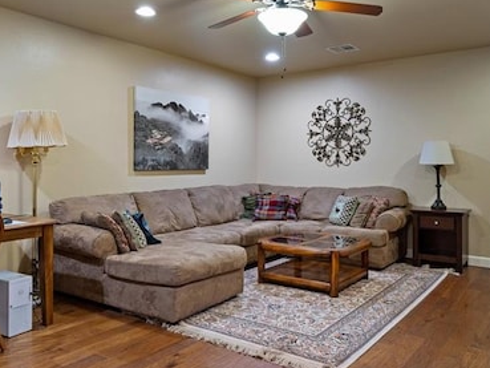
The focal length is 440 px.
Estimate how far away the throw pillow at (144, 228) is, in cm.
381.1
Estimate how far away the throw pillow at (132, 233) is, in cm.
361.1
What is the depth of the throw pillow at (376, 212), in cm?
498.4
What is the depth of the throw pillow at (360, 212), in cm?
502.0
